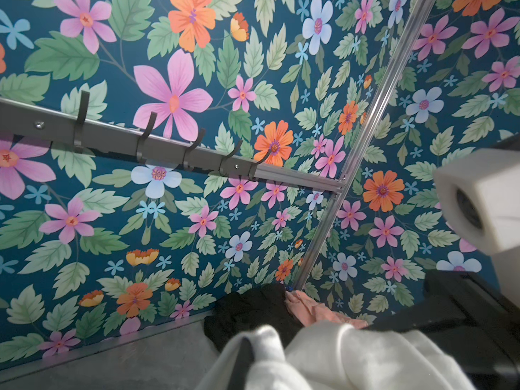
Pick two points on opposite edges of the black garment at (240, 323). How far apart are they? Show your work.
Physical size ≈ 24.9 cm
Edges: (204, 332), (289, 312)
Size in the image = √((289 − 204)² + (332 − 312)²) = 87 px
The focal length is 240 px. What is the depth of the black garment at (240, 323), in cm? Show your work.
Depth = focal length × physical size / size in the image = 240 × 24.9 / 87 = 68.7 cm
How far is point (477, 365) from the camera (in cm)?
9.5
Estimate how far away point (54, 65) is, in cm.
28.8
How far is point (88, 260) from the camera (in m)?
0.422
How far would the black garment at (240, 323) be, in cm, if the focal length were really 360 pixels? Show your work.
Depth = focal length × physical size / size in the image = 360 × 24.9 / 87 = 103.0 cm
